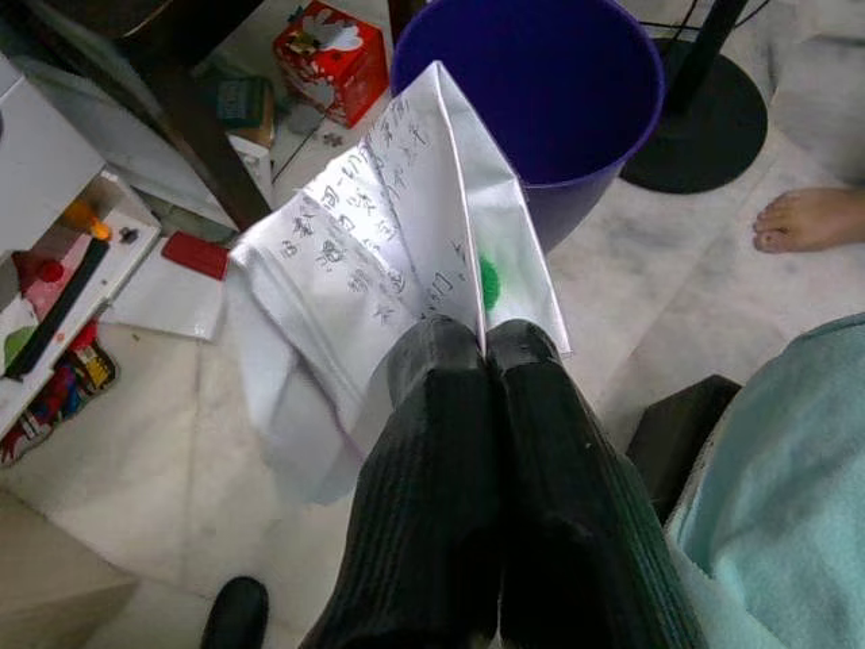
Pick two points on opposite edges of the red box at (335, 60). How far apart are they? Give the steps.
Real size ≈ 17.5 cm
Edge pixels: (287, 29), (382, 91)
Size in the image = √((382 - 287)² + (91 - 29)²) = 113 px
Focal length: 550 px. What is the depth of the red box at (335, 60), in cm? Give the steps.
Depth = focal length · real size / size in the image = 550 · 17.5 / 113 = 85.2 cm
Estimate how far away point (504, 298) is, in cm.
13.0
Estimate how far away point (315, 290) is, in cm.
12.1
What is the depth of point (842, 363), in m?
0.358
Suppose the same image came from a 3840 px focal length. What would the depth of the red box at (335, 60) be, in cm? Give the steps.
Depth = focal length · real size / size in the image = 3840 · 17.5 / 113 = 594.7 cm
